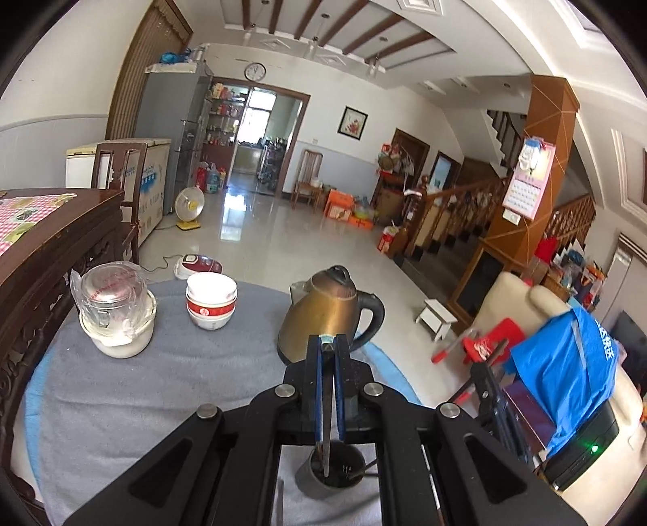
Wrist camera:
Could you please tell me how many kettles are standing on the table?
There is one kettle on the table.
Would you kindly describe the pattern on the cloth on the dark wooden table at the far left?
The cloth has a colourful checked pattern.
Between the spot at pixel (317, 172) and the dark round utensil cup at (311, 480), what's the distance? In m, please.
approx. 4.59 m
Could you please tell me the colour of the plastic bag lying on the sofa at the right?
The plastic bag on the sofa is bright blue.
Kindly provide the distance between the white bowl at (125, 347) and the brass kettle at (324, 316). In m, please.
approx. 0.40 m
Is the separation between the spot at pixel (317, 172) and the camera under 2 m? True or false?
false
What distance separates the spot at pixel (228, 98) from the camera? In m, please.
approx. 3.24 m
